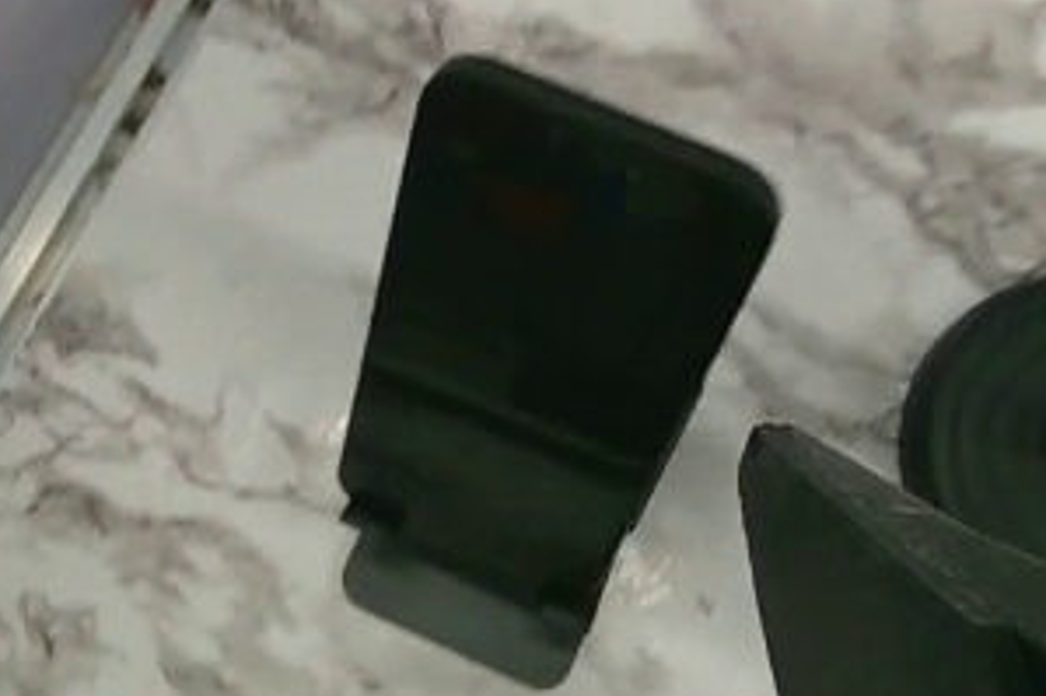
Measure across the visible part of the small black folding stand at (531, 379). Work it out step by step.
Physical size ~ 7.1 cm
Endpoints: (374, 312), (673, 440)
Apparent size = sqrt((673 - 374)**2 + (440 - 312)**2) = 325 px
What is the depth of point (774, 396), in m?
0.405
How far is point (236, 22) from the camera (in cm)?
45.1
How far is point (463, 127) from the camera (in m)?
0.259
